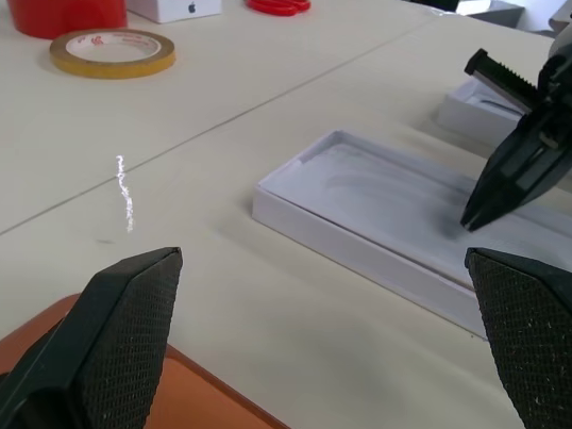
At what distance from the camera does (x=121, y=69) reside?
36.3 cm

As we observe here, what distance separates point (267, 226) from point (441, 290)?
96 mm

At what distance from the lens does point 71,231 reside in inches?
8.53

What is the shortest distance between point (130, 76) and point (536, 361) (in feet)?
1.238

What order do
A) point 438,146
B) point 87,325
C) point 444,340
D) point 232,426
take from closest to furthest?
point 87,325 → point 232,426 → point 444,340 → point 438,146

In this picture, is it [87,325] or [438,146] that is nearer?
[87,325]

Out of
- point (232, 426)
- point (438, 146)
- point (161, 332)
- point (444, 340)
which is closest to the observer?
point (161, 332)

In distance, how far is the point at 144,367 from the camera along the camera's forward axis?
0.078 m

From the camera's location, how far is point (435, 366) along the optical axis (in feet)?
0.565

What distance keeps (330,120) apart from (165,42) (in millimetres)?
193

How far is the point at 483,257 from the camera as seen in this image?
0.093 metres

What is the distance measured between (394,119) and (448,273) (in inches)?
7.48

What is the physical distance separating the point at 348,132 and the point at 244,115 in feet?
0.294

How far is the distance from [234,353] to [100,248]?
93 millimetres

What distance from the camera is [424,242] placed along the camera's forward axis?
0.226 metres

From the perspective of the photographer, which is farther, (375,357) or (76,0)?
(76,0)

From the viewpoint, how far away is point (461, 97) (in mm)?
360

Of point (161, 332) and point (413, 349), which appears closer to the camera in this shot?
point (161, 332)

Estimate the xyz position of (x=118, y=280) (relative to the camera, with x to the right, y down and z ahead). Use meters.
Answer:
(-0.029, 0.012, 0.074)

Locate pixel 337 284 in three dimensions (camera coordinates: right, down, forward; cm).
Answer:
(2.5, 3.5, 20.5)

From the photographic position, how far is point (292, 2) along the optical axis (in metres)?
0.592

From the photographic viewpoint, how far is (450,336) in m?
0.186

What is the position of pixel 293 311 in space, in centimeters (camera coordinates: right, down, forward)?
(0.4, 4.4, 18.9)
